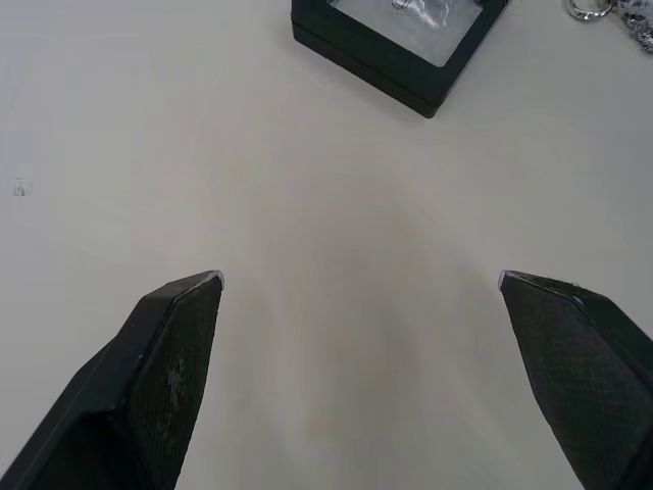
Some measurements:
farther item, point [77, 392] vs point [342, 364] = point [342, 364]
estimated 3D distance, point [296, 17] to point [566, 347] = 14.3 cm
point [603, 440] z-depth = 6.4 cm
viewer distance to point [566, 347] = 7.4 cm
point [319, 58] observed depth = 16.5 cm
